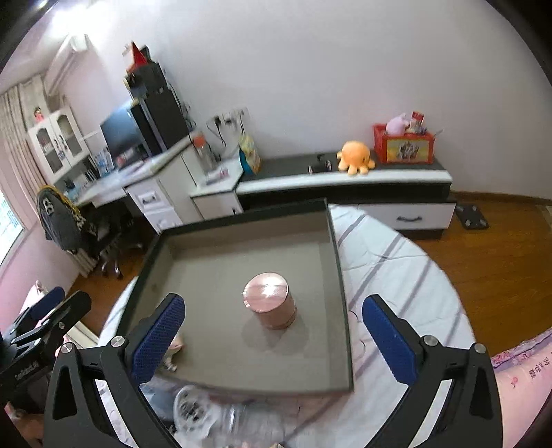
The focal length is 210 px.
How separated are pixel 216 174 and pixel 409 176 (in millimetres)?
1101

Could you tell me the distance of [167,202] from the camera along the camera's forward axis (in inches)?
41.62

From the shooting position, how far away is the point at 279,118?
1132 mm

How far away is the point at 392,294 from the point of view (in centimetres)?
21.2

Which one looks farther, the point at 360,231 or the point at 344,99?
the point at 344,99

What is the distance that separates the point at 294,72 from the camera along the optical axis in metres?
0.913

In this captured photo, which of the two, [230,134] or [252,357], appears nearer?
[252,357]

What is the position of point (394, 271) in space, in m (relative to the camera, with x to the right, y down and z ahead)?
(0.151, 0.043, 0.230)

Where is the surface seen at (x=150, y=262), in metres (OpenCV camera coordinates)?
(-0.195, 0.042, 0.302)

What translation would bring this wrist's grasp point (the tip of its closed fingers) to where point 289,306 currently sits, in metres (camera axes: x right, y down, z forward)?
(0.017, 0.034, 0.077)

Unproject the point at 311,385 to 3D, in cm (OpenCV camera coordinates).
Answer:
(3.8, 14.6, 16.8)

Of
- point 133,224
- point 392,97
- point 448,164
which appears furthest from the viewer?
point 133,224

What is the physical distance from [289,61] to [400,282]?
3.944ft

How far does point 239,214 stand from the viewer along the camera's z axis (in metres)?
0.308

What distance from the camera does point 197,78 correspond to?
0.998 m

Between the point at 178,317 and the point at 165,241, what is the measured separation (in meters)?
0.282

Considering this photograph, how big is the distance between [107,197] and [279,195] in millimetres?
1166

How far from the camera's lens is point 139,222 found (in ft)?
6.948

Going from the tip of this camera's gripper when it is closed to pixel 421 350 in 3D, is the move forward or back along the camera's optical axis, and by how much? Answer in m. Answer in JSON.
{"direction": "back", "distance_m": 0.074}

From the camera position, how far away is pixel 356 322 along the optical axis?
0.204 m

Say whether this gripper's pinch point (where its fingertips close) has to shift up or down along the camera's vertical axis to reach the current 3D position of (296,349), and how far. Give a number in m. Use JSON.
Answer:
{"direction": "down", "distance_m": 0.083}

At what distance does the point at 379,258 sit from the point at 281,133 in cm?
116.0

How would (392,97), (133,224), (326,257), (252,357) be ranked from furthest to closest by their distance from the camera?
(133,224) > (392,97) > (326,257) > (252,357)

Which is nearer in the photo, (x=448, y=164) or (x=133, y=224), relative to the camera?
(x=448, y=164)

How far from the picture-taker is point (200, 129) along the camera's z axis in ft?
4.137

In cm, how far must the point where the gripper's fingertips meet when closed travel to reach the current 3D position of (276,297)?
6.9

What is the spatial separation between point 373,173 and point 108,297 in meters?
2.135
